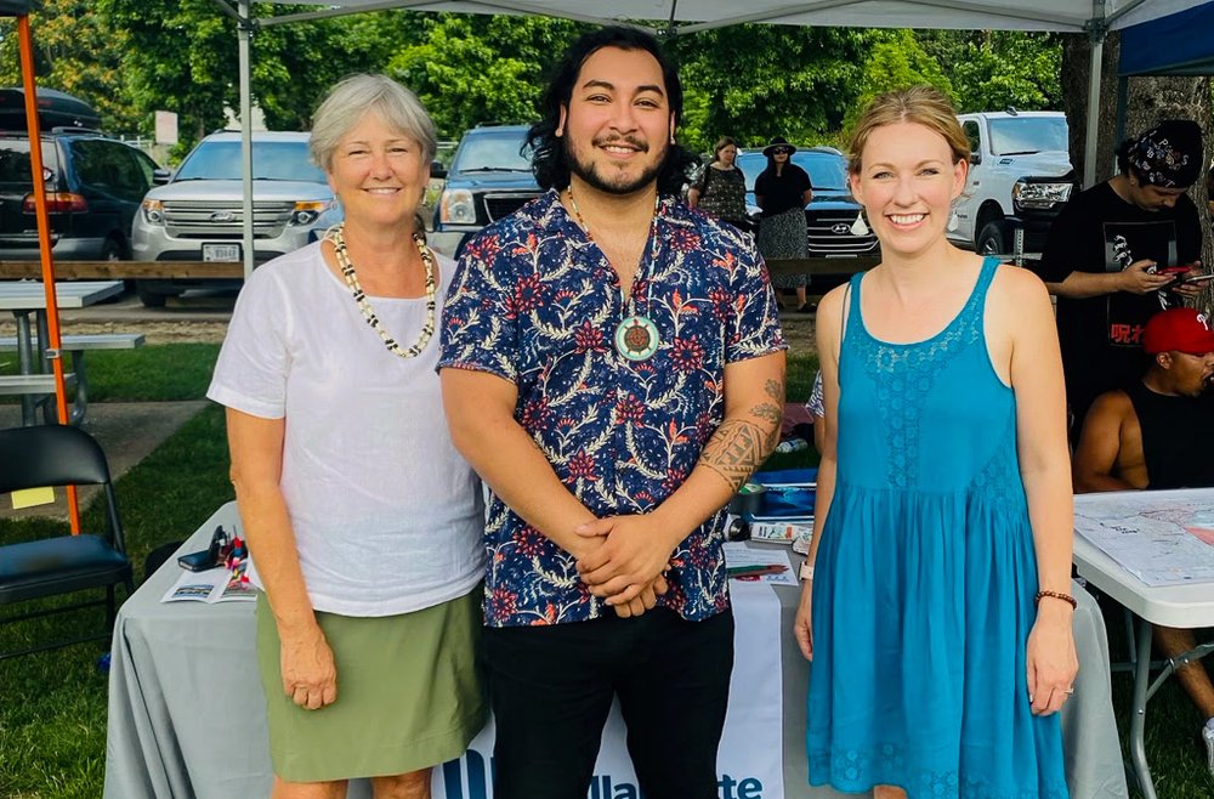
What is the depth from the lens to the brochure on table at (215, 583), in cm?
245.3
